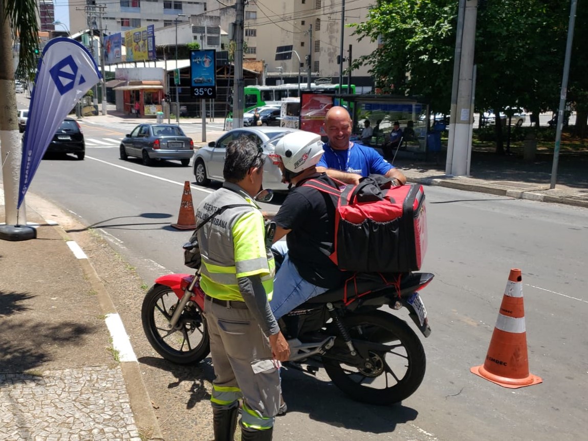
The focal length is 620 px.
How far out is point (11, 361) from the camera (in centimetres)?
443

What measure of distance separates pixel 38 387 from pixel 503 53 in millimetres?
18870

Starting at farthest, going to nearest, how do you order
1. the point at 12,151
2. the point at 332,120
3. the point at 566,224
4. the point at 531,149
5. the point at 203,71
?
the point at 203,71, the point at 531,149, the point at 566,224, the point at 12,151, the point at 332,120

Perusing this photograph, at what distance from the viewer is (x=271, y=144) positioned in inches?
520

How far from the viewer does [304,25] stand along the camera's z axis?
7662cm

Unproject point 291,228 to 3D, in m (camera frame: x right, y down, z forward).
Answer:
(-0.02, 0.05, 3.67)

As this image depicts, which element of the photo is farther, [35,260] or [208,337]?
[35,260]

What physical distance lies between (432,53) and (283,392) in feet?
60.2

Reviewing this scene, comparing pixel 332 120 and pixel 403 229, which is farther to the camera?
pixel 332 120

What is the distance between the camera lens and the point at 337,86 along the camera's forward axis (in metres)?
48.6

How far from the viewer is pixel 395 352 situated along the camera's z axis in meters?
4.10

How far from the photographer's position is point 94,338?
493 cm

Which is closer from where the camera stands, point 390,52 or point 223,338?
point 223,338

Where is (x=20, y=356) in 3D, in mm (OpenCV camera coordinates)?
(-1996, 993, 4509)

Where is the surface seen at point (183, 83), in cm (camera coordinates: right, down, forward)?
(-1106, -1376, 6204)

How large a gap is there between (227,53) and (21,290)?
6000cm

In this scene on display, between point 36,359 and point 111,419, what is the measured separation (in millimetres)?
1131

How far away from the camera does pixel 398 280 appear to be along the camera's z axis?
3959mm

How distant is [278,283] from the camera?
160 inches

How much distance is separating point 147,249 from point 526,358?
5812 millimetres

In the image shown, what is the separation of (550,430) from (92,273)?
192 inches

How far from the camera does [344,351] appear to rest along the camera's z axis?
13.6 feet

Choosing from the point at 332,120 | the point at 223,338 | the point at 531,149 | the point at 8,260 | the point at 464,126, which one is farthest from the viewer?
the point at 531,149
